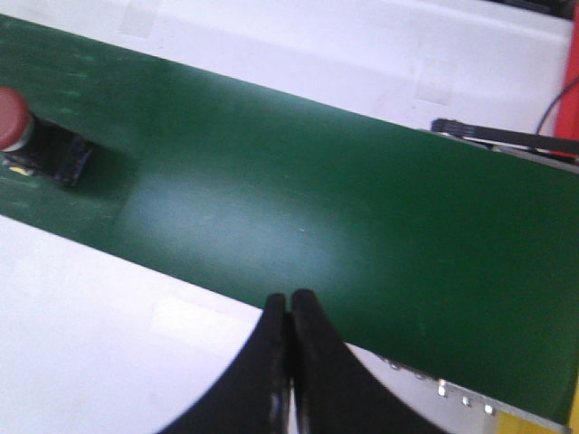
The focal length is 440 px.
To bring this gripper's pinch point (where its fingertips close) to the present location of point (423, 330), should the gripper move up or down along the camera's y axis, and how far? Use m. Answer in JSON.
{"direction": "down", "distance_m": 0.044}

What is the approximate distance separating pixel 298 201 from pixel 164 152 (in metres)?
0.101

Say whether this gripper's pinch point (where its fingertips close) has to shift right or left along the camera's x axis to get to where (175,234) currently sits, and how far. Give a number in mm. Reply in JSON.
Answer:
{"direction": "left", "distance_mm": 77}

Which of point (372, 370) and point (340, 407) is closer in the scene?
point (340, 407)

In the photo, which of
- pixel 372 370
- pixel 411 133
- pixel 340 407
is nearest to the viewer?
pixel 340 407

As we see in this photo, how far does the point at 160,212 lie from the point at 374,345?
0.541ft

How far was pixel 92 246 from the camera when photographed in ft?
0.993

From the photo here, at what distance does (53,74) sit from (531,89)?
380mm

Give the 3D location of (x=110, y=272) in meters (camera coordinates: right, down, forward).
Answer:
(-0.146, 0.055, 0.371)

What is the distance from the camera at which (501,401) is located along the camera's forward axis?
0.264 metres

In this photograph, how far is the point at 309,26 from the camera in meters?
0.407

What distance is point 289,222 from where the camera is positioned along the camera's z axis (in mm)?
297

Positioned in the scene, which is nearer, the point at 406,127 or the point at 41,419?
the point at 406,127

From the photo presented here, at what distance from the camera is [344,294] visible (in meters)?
0.284

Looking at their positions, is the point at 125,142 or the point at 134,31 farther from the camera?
the point at 134,31

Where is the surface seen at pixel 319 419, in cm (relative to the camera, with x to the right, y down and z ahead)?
(0.5, 3.0, 6.3)

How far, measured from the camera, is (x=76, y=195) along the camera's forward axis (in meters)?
0.312

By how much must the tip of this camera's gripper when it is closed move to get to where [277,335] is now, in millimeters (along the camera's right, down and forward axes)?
(-5, -6, -26)

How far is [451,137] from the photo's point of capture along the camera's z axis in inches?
11.90

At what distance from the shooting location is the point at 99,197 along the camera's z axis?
311mm

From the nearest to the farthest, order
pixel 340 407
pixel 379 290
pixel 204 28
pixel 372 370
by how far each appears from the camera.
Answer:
pixel 340 407
pixel 379 290
pixel 372 370
pixel 204 28

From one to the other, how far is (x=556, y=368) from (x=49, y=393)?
36.1 cm

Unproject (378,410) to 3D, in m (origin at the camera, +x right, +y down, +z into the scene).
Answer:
(0.013, 0.029, 0.064)

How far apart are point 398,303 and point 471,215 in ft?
0.244

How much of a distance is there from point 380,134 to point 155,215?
164mm

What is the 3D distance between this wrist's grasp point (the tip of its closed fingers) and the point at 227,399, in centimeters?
4.9

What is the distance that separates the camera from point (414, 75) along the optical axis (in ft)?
1.270
